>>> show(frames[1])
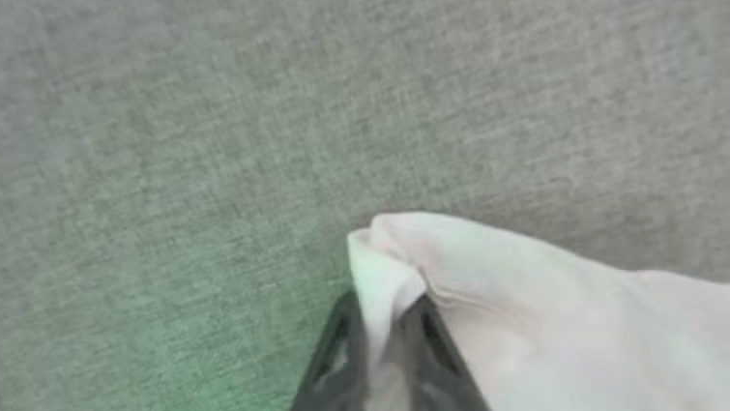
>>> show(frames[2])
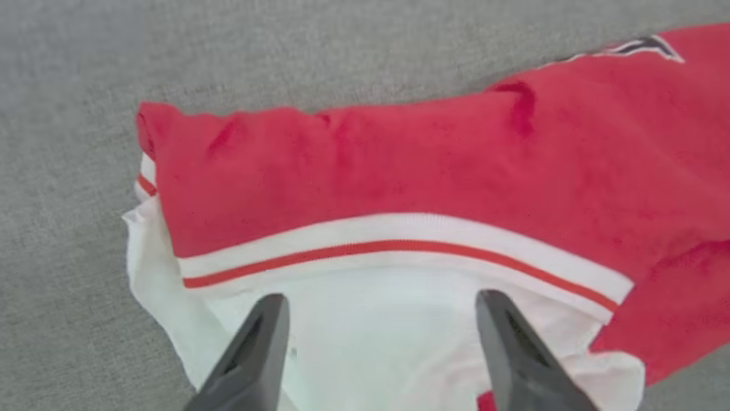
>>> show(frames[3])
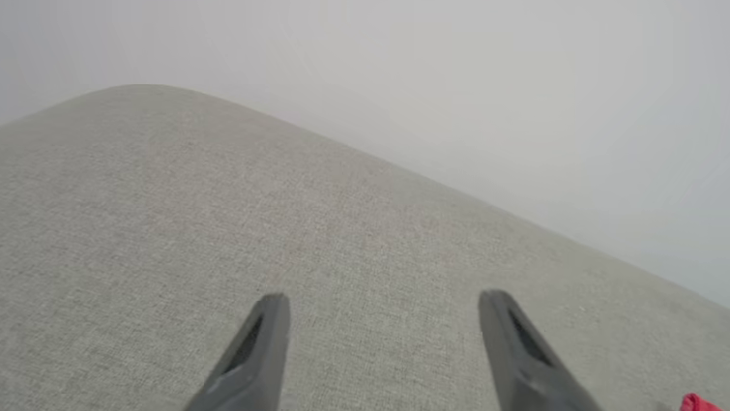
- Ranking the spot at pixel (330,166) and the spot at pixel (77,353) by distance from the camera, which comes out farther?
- the spot at pixel (330,166)
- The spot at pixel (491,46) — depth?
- 22.6 in
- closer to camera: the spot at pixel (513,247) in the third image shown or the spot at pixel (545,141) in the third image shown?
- the spot at pixel (513,247) in the third image shown
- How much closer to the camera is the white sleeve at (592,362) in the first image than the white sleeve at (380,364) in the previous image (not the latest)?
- 2.3 in
